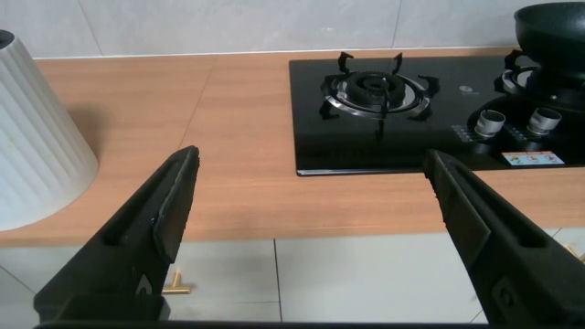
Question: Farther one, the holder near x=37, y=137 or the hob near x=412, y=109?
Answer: the hob

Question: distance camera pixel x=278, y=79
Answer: about 24.3 inches

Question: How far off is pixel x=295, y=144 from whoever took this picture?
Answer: about 18.1 inches

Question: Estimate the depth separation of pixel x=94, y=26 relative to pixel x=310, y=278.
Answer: about 10.0 inches

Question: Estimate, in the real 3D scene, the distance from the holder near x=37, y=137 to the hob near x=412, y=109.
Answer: about 21.5 inches

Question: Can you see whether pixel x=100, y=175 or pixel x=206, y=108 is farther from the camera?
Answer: pixel x=206, y=108

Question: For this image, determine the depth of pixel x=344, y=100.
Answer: about 21.7 inches

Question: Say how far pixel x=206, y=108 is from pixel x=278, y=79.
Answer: about 6.4 inches

